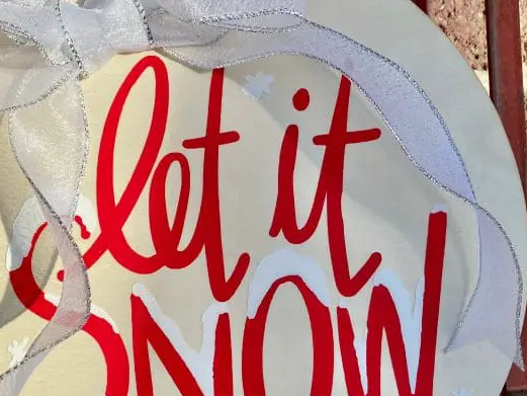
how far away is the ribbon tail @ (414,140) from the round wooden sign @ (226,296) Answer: about 0.138 m
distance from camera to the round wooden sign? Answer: about 0.840 m
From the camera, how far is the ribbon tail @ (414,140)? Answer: about 0.825 m
